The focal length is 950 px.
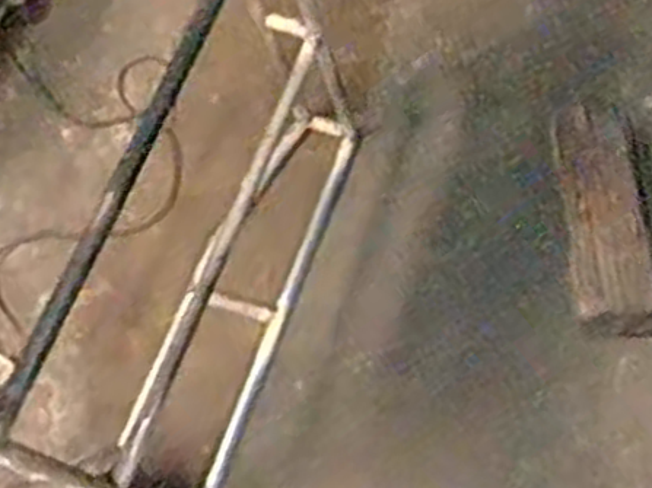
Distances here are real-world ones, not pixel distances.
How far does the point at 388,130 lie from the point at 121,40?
0.632 m

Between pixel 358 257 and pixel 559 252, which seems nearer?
pixel 559 252

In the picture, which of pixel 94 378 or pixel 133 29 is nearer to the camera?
pixel 94 378

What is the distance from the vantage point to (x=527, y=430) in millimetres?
1582

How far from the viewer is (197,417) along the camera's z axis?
1.673m

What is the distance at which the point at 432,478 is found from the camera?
1632 millimetres

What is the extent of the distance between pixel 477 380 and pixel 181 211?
0.681 m

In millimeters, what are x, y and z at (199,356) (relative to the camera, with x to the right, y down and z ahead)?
(-221, 197, 1702)

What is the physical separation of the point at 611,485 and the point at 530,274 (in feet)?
1.227

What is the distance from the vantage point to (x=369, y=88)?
1829mm

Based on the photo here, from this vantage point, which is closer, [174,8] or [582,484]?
[582,484]

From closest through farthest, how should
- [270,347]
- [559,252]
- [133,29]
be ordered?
[559,252] < [270,347] < [133,29]

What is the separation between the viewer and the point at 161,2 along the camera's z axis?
211.9 centimetres

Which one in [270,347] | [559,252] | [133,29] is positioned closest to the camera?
[559,252]

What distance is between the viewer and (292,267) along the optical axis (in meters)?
1.800

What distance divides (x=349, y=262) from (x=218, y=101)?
0.418 m

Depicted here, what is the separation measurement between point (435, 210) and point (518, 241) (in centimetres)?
16.7

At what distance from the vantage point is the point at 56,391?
1758mm

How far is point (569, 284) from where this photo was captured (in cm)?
155.1

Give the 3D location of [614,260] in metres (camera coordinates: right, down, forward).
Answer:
(0.480, 0.027, 1.543)

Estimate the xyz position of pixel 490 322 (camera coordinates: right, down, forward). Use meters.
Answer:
(0.277, 0.133, 1.582)

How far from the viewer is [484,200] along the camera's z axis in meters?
1.645

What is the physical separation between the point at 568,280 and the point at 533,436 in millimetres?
270
